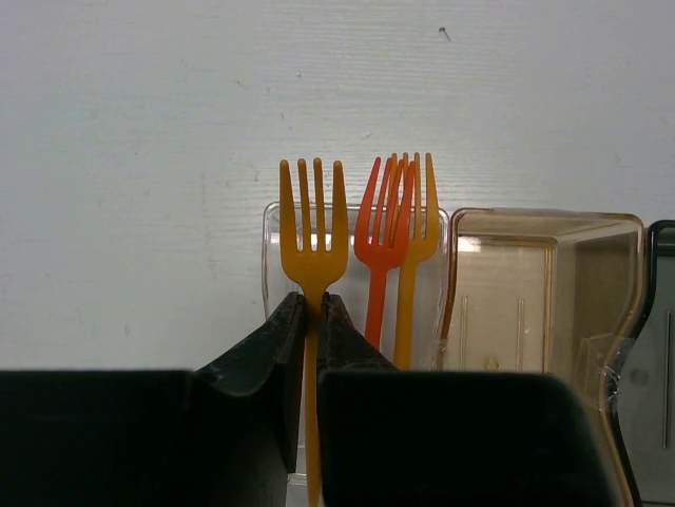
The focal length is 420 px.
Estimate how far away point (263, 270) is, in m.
0.244
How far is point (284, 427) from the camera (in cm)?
8.2
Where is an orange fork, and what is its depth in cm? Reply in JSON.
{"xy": [385, 256], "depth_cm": 17.7}
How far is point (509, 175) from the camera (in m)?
0.239
